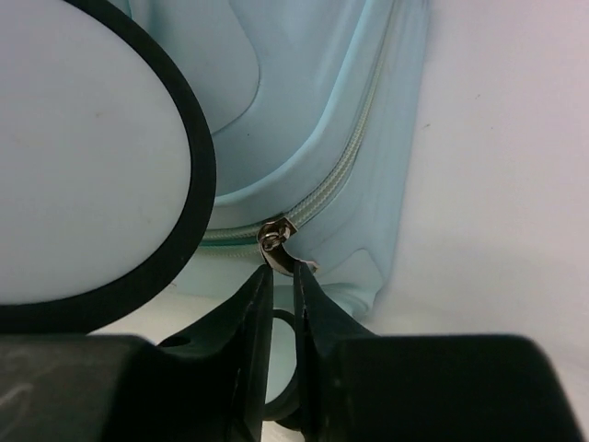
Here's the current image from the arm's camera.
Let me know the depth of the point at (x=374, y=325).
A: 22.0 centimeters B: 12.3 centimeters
A
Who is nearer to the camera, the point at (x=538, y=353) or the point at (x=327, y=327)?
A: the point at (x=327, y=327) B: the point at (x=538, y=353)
B
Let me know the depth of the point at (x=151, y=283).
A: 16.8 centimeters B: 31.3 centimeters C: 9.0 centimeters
C
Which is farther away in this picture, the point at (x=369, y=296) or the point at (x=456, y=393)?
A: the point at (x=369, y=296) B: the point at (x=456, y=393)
A
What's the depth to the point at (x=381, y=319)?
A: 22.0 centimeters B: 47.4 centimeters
A
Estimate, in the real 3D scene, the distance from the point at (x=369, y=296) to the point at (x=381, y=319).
1.6 centimeters
